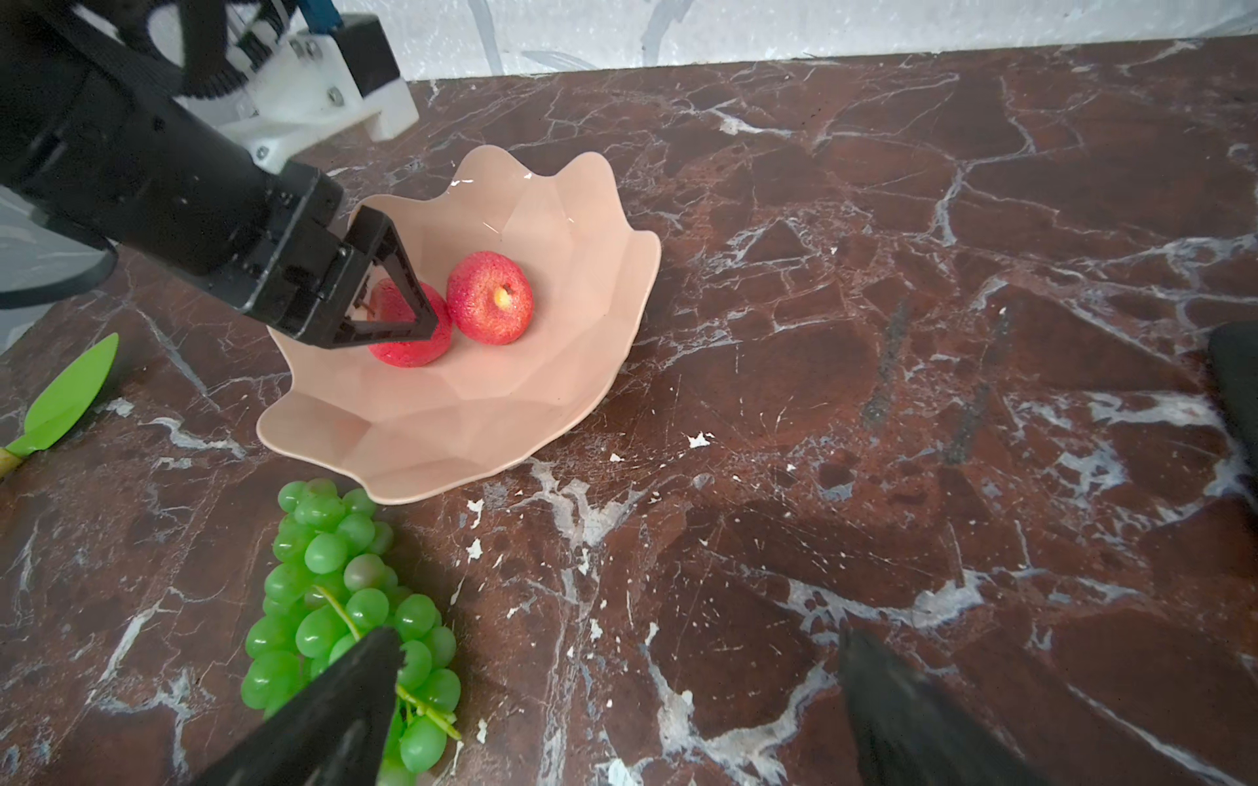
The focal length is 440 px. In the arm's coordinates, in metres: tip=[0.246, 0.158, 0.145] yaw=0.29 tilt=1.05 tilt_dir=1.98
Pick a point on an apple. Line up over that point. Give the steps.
Apple: pixel (487, 287)
Going straight down, the gripper lands at: (670, 676)
Error right in the picture: about -0.097 m
Error up in the picture: about 0.200 m
Picture right, in the arm's axes = (cos(yaw), sin(yaw)) = (cos(0.29), sin(0.29)) = (0.958, 0.286)
Picture up, in the arm's axes = (-sin(yaw), cos(yaw)) = (-0.286, 0.958)
Move = error right * picture right + error up * picture up = -0.097 * (0.958, 0.286) + 0.200 * (-0.286, 0.958) = (-0.150, 0.164) m
Target = tip + move = (0.246, 0.158) + (-0.150, 0.164) = (0.096, 0.322) m
Distance to move = sqrt((-0.150)^2 + 0.164^2) = 0.222 m
Lined up to begin with (within 0.02 m)? 0.222 >= 0.02, so no
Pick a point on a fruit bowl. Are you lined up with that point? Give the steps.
Fruit bowl: pixel (413, 430)
Going straight down, the gripper lands at: (670, 676)
Error right in the picture: about -0.149 m
Error up in the picture: about 0.126 m
Picture right, in the arm's axes = (cos(yaw), sin(yaw)) = (cos(0.29), sin(0.29)) = (0.958, 0.286)
Picture up, in the arm's axes = (-sin(yaw), cos(yaw)) = (-0.286, 0.958)
Move = error right * picture right + error up * picture up = -0.149 * (0.958, 0.286) + 0.126 * (-0.286, 0.958) = (-0.179, 0.078) m
Target = tip + move = (0.246, 0.158) + (-0.179, 0.078) = (0.067, 0.236) m
Distance to move = sqrt((-0.179)^2 + 0.078^2) = 0.195 m
Lined up (within 0.02 m)? 0.195 >= 0.02, so no
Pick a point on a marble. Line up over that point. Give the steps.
Marble: pixel (906, 421)
Going straight down, the gripper lands at: (670, 676)
Error right in the picture: about 0.139 m
Error up in the picture: about 0.111 m
Picture right, in the arm's axes = (cos(yaw), sin(yaw)) = (cos(0.29), sin(0.29)) = (0.958, 0.286)
Picture up, in the arm's axes = (-sin(yaw), cos(yaw)) = (-0.286, 0.958)
Move = error right * picture right + error up * picture up = 0.139 * (0.958, 0.286) + 0.111 * (-0.286, 0.958) = (0.101, 0.146) m
Target = tip + move = (0.246, 0.158) + (0.101, 0.146) = (0.347, 0.304) m
Distance to move = sqrt(0.101^2 + 0.146^2) = 0.178 m
Lined up to begin with (within 0.02 m)? 0.178 >= 0.02, so no
